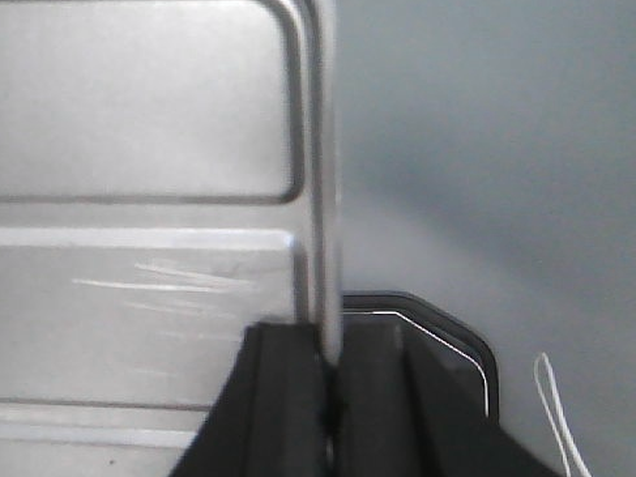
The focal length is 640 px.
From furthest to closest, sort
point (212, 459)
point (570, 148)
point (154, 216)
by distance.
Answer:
point (570, 148) > point (154, 216) > point (212, 459)

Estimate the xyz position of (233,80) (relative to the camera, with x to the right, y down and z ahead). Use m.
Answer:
(-0.015, -0.029, 0.116)

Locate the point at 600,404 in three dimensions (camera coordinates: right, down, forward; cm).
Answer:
(42.3, 24.8, 99.3)

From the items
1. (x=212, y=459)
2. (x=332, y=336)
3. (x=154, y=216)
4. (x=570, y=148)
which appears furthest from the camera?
(x=570, y=148)

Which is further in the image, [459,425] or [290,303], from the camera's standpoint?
[290,303]

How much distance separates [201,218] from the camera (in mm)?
141

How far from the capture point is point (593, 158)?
0.878m

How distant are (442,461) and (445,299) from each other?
905 mm

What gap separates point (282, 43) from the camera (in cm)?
11.4

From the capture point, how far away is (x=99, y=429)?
15.8 centimetres

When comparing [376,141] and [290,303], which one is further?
[376,141]

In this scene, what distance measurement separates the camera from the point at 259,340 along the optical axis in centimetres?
11.0

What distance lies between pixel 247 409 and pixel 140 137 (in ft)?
0.226

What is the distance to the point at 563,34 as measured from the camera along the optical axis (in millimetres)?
827

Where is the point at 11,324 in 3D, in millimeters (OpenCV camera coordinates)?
(-71, 20, 153)

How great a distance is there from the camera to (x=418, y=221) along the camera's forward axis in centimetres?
84.7

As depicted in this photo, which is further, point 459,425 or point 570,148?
point 570,148

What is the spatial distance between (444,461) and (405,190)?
0.775 metres

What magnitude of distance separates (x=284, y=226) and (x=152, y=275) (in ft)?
0.115

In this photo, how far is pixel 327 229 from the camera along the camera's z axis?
0.404 ft

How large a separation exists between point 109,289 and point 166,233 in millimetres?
19

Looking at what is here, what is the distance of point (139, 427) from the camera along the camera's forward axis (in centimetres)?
15.5

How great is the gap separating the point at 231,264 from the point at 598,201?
848 mm
